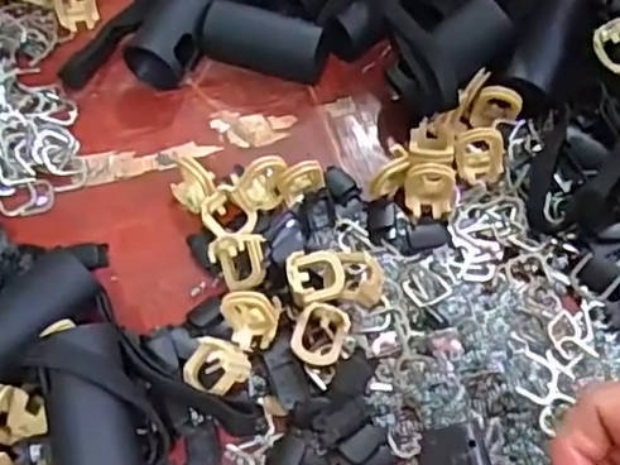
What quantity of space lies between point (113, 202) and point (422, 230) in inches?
5.85

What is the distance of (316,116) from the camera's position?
14.55 inches

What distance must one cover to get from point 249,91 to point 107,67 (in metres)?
0.078

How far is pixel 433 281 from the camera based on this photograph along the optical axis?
0.317m

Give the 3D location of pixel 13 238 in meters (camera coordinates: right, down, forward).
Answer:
(-0.137, 0.003, 0.333)

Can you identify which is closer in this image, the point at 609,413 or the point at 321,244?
the point at 609,413

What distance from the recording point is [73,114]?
373 millimetres

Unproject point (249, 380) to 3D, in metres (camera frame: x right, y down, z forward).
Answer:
(-0.025, 0.062, 0.299)

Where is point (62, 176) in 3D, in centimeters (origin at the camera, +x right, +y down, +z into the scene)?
(-12.1, -2.8, 35.3)

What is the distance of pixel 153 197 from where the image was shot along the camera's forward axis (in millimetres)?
347

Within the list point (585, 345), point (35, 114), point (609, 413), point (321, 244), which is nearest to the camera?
point (609, 413)

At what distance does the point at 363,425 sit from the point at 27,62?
258 mm

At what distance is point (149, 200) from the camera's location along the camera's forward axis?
0.346 metres

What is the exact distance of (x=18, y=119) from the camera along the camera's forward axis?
14.16 inches

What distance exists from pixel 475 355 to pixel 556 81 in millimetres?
146

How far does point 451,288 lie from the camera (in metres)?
0.314

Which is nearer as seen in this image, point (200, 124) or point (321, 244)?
point (321, 244)

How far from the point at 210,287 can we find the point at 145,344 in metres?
0.039

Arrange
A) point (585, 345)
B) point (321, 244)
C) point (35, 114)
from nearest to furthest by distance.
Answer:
point (585, 345), point (321, 244), point (35, 114)

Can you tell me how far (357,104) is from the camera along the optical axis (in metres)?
0.372

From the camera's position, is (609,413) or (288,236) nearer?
(609,413)

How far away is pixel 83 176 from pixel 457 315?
7.61 inches

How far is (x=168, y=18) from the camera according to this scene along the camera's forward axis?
36.6 cm
